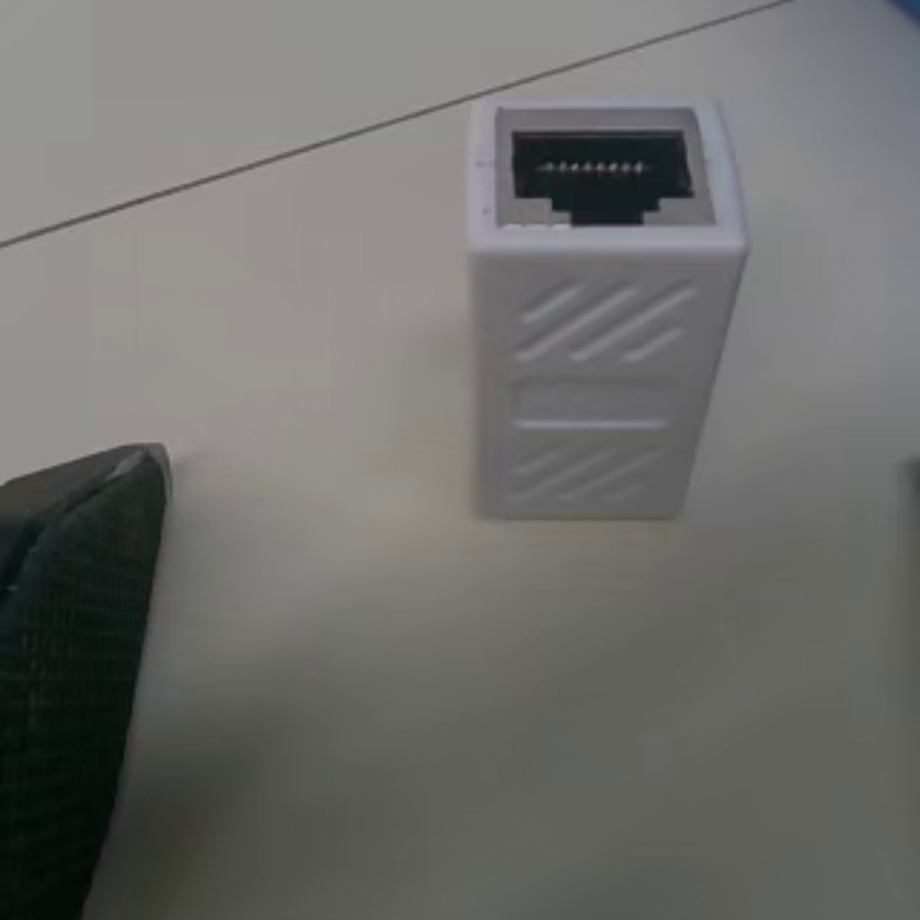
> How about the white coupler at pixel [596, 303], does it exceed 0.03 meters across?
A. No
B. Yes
A
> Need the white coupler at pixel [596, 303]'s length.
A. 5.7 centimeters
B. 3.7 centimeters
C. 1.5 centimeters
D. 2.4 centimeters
B
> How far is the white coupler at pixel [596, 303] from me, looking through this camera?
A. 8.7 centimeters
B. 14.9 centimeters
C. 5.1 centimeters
A
